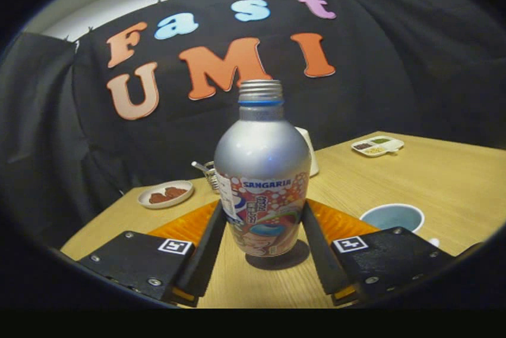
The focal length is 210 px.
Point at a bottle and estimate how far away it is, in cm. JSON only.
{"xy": [261, 151], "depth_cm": 10.4}
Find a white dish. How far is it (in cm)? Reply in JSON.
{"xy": [179, 184], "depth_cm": 55.9}
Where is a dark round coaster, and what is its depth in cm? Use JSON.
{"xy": [292, 258], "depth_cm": 18.9}
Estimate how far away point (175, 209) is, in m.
0.417
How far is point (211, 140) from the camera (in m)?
0.754
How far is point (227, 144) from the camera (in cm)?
11.3
